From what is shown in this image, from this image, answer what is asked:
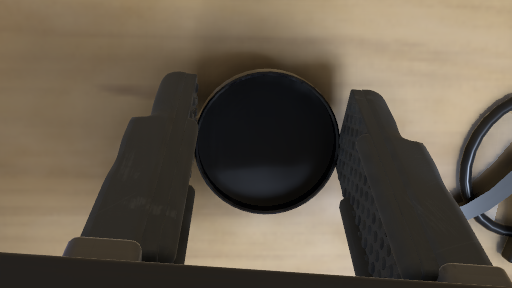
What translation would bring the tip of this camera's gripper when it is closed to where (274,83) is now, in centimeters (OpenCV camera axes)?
(0.2, -1.2, 0.3)

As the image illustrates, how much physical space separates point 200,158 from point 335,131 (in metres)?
0.05

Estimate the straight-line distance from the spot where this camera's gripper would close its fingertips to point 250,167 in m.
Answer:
0.02

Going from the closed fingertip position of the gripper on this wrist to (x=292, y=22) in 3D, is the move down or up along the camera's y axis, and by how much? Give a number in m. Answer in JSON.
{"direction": "up", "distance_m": 0.036}

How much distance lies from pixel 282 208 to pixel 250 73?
47 mm

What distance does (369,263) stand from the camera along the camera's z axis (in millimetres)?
113

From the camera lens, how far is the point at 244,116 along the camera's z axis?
0.517 feet

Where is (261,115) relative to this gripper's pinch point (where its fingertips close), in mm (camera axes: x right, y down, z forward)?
(-3, -1, 5)

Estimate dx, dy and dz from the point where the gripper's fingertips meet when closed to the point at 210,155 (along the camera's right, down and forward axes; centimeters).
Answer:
(-2.0, 1.2, 0.7)

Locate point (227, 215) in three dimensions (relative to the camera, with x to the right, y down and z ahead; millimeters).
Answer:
(-11, 28, 182)

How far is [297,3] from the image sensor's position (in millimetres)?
167

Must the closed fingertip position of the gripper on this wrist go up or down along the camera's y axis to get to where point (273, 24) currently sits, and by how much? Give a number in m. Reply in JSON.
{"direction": "up", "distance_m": 0.035}

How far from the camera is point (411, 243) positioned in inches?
3.58

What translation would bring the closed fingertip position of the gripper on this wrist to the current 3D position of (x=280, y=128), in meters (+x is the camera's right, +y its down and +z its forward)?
(0.004, 0.003, 0.006)

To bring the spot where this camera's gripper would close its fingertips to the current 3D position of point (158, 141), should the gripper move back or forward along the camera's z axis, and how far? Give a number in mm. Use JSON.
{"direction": "back", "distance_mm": 45}

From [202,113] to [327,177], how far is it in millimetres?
47

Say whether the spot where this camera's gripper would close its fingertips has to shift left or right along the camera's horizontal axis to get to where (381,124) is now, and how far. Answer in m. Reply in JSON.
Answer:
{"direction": "right", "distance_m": 0.030}

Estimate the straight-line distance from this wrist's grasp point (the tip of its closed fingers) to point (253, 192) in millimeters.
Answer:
28

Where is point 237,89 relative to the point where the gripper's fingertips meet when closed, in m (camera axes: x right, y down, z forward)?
(-0.011, -0.010, 0.002)

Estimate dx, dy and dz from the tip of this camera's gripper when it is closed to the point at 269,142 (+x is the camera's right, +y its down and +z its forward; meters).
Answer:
(0.000, 0.008, 0.007)
